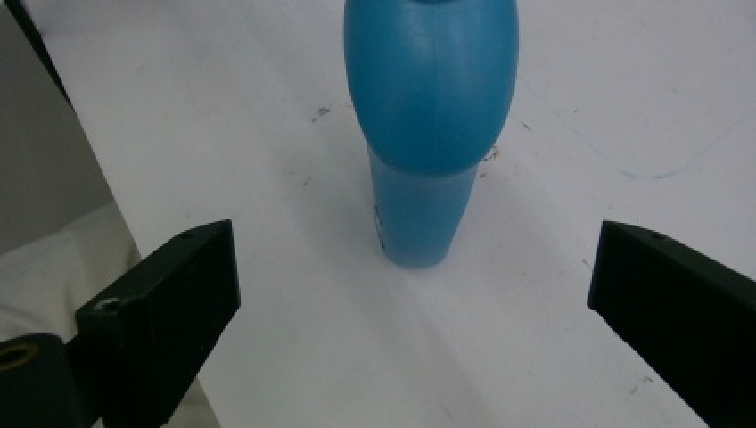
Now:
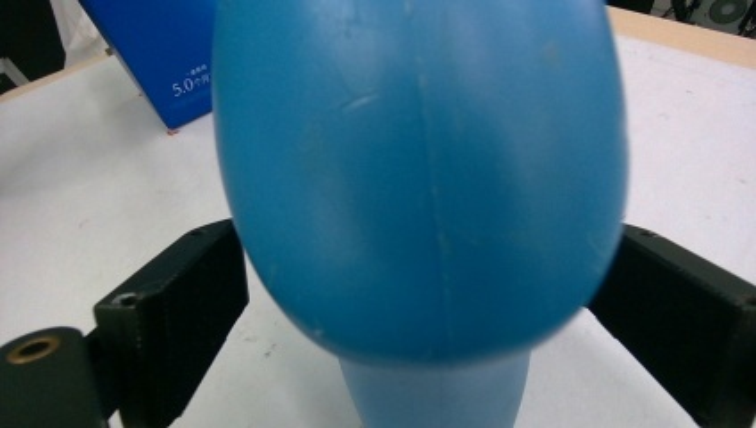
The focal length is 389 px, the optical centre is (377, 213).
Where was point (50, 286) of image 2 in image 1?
[129, 121]
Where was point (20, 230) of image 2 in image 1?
[86, 70]
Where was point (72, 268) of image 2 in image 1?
[142, 108]
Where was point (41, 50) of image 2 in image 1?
out of view
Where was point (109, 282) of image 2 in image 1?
[177, 122]
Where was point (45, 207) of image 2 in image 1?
[101, 50]
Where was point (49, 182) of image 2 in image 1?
[95, 25]
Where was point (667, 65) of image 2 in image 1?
out of view
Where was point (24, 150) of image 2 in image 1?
out of view
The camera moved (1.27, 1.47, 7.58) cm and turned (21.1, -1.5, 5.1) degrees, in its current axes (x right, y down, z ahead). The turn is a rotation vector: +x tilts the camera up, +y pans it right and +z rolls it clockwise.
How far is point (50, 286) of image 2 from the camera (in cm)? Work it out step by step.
In image 1: (129, 121)
Lens distortion: small
With the camera's turn undone = (129, 121) rotated by (-21.1, 1.5, -5.1) degrees = (144, 288)
Disparity in x = 144 - 50 = 94 px
Pixels from centre = 144 - 377 = -233 px
Depth = (focal length · move right - pixels from centre · move ahead) / disparity = (389 · 1.27 - (-233) · 7.58) / 94 = (494.03 - (-1766.14)) / 94 = 2260.17 / 94 = 24.0 cm
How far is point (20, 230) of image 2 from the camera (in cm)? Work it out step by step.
In image 1: (86, 70)
Lens distortion: small
With the camera's turn undone = (86, 70) rotated by (-21.1, 1.5, -5.1) degrees = (111, 244)
Disparity in x = 111 - 20 = 91 px
Pixels from centre = 111 - 377 = -266 px
Depth = (focal length · move right - pixels from centre · move ahead) / disparity = (389 · 1.27 - (-266) · 7.58) / 91 = (494.03 - (-2016.28)) / 91 = 2510.31 / 91 = 27.6 cm
